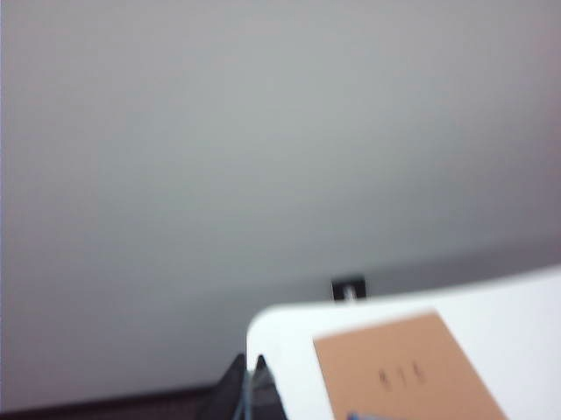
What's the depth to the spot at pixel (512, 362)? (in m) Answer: 0.485
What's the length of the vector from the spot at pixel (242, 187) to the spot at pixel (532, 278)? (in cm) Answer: 56.2
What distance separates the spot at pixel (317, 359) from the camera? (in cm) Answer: 53.0
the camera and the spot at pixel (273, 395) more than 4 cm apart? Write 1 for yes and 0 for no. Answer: 1
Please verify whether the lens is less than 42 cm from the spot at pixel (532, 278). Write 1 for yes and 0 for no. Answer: 0
